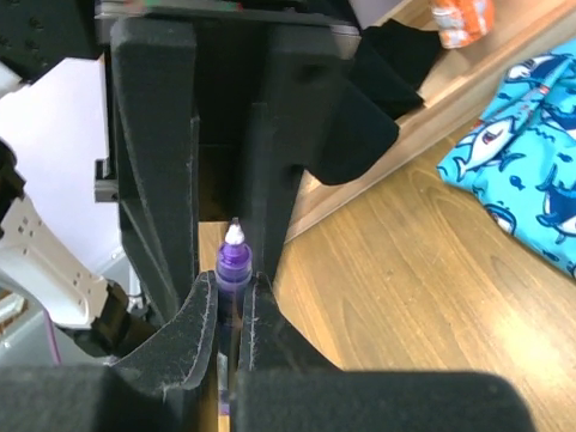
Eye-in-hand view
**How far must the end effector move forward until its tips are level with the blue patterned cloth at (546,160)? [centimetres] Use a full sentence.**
The approach depth from the fingertips to the blue patterned cloth at (546,160) is about 22.4 cm.

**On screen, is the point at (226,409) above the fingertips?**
No.

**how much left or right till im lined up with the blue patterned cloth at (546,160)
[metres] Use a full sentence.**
The left/right displacement of the blue patterned cloth at (546,160) relative to the tool tip is 0.266 m to the right.

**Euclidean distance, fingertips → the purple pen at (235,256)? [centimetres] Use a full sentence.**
From the end effector fingertips to the purple pen at (235,256) it is 2.9 cm.

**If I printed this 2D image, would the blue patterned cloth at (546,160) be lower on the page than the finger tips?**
No.

